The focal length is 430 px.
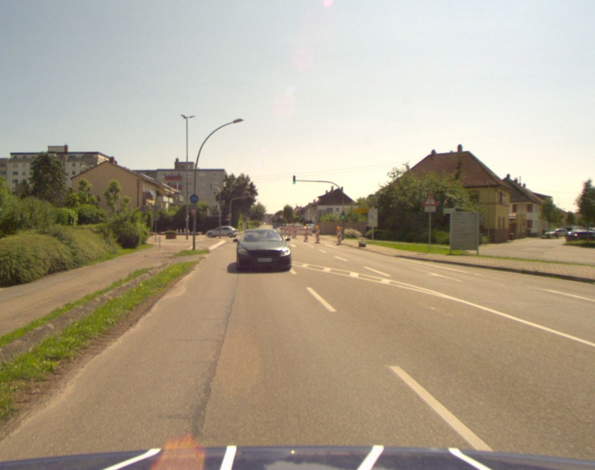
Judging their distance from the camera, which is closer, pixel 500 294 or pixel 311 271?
pixel 500 294

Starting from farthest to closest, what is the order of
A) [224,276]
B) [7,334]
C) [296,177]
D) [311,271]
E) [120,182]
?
[120,182], [296,177], [311,271], [224,276], [7,334]

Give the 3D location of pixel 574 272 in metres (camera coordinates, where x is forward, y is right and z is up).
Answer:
(17.54, 9.76, -1.33)

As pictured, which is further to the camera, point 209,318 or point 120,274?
point 120,274

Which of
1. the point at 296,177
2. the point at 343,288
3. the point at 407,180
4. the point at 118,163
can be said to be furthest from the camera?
the point at 118,163

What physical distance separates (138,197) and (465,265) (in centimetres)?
6117

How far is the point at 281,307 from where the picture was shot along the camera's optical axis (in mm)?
8658

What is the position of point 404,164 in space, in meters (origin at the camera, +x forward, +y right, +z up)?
(53.01, 11.80, 8.30)

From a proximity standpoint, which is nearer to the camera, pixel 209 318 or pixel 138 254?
pixel 209 318

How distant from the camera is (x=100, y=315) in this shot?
23.2 ft

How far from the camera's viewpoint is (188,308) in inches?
341

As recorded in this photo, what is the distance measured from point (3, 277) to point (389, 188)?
149 ft

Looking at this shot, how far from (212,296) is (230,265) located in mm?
7311

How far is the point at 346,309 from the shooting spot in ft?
28.4

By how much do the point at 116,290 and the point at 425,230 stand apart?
1581 inches

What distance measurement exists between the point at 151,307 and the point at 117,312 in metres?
1.07

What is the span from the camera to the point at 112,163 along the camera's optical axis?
69.5 m

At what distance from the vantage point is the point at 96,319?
6.84 metres

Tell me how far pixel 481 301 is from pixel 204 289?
6606mm

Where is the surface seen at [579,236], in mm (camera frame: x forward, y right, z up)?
(50470, 28540, -149)

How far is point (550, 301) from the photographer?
11.3m

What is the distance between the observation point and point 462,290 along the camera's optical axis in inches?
485

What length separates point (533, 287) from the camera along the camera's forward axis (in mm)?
13989
